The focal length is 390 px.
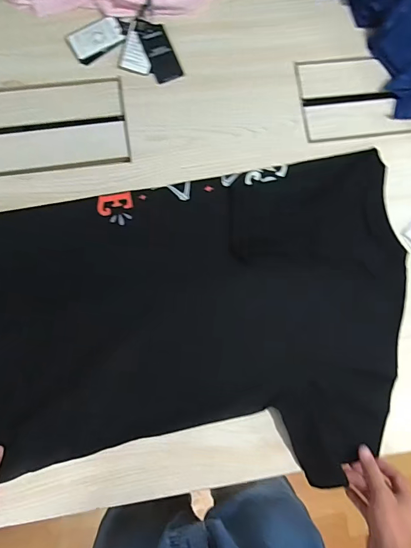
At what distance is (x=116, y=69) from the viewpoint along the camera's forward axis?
2.137ft

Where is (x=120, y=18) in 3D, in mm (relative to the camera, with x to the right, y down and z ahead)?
(-144, -433, 661)

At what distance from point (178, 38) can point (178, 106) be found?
11.5 cm

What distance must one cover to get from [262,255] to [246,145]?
19.1 centimetres

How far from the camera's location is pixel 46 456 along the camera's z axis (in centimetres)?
59.9

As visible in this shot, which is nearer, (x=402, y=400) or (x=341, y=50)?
(x=402, y=400)

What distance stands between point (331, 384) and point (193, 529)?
0.954 feet

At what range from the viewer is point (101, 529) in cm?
61.7

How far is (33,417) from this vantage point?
0.604 m

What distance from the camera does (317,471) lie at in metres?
0.591

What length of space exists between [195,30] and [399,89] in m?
0.371

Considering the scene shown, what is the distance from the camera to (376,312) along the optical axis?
63.1 cm

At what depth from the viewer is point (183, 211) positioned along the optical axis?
0.637m

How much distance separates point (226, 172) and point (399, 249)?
0.318 m

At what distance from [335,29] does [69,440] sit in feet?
2.742

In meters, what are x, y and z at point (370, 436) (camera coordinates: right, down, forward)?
(0.258, 0.253, 0.608)

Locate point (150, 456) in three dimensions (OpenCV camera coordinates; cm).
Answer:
(-8.4, 27.7, 59.2)

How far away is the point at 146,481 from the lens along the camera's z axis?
0.591 meters

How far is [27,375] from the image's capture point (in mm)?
609

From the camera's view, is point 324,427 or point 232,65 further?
point 232,65
